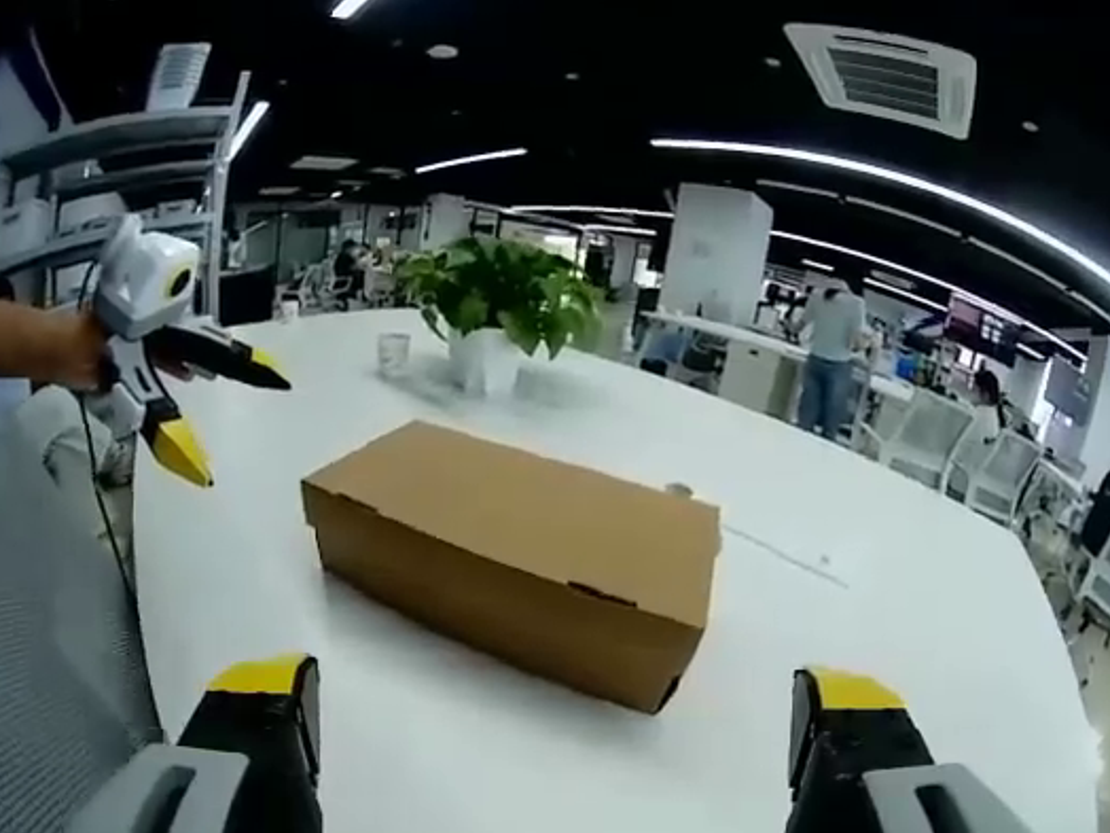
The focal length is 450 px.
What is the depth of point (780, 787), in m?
0.20
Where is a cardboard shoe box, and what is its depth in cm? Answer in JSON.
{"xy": [566, 571], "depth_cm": 25.5}
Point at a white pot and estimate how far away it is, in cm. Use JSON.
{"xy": [486, 359], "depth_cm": 80.8}
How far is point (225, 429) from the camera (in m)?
0.55
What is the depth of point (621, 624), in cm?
24.0
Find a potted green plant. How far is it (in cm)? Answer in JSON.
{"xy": [505, 297], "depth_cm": 73.9}
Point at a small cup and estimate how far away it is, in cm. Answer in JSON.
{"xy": [392, 348], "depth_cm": 84.7}
